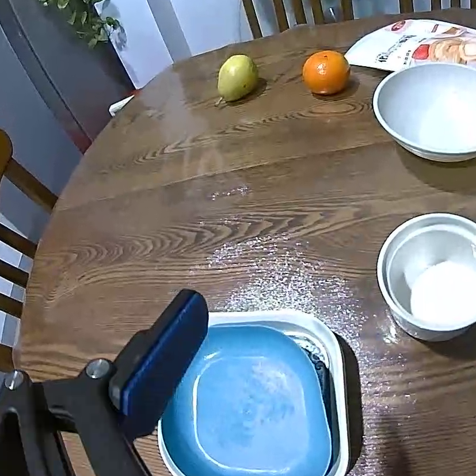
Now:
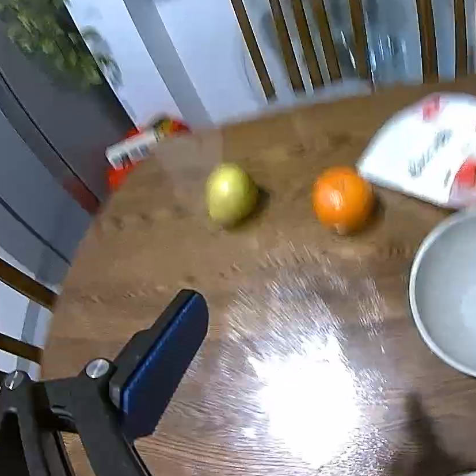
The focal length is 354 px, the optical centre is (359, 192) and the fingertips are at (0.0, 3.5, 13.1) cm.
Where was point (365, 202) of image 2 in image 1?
[344, 70]
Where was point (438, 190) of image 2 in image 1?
[400, 66]
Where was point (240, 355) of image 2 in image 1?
[235, 183]
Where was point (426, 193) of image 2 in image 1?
[390, 68]
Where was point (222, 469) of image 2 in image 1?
[205, 278]
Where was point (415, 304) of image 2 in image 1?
[379, 109]
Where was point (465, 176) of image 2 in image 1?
[420, 53]
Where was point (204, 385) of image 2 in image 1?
[200, 209]
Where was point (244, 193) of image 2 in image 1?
[249, 74]
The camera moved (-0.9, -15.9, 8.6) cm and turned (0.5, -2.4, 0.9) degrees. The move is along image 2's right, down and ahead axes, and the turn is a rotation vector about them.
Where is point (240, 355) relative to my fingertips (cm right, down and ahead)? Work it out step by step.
In image 1: (235, 183)
Lens distortion: too large to triangulate
Depth by eye ≈ 29.3 cm
Right of the camera ≈ -11.1 cm
Down from the camera ≈ 15.4 cm
Offset = (right, down, depth) - fingertips = (-11.1, 15.4, 29.3) - (0.0, 3.5, 13.1) = (-11.1, 11.9, 16.2) cm
Between the fingers? no
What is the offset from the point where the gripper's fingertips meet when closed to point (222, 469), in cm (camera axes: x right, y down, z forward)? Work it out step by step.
In image 1: (205, 278)
Lens distortion: too large to triangulate
Depth by eye ≈ 22.2 cm
Right of the camera ≈ -12.1 cm
Down from the camera ≈ 24.5 cm
Offset = (right, down, depth) - fingertips = (-12.1, 24.5, 22.2) - (0.0, 3.5, 13.1) = (-12.1, 21.0, 9.1) cm
Between the fingers? no
